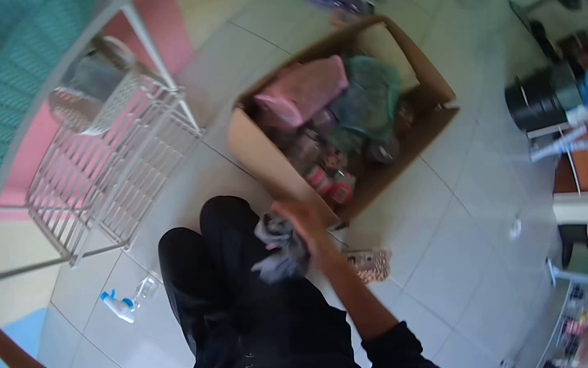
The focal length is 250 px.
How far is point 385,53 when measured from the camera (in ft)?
1.97

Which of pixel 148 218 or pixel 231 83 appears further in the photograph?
pixel 231 83

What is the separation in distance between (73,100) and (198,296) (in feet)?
1.56

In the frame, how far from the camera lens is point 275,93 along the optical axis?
48.8 cm

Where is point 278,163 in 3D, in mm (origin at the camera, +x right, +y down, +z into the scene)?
(-31, -40, 497)

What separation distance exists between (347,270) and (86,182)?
480 mm

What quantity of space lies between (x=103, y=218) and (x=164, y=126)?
32.1 cm

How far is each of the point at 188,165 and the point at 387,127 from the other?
53.3 cm

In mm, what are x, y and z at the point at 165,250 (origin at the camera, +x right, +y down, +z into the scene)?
(-301, 153, 518)

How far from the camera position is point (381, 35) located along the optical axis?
1.934 ft

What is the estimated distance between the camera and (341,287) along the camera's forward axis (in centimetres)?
31.9

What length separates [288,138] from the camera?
0.59 metres

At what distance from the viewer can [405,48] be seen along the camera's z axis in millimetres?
591

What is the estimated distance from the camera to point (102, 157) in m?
0.36

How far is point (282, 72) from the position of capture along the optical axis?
1.762 feet

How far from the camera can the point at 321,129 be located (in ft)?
1.99

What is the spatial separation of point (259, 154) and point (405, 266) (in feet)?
1.99

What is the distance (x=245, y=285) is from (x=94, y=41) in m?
0.55

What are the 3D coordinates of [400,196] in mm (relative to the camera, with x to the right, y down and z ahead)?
(358, 34, 780)
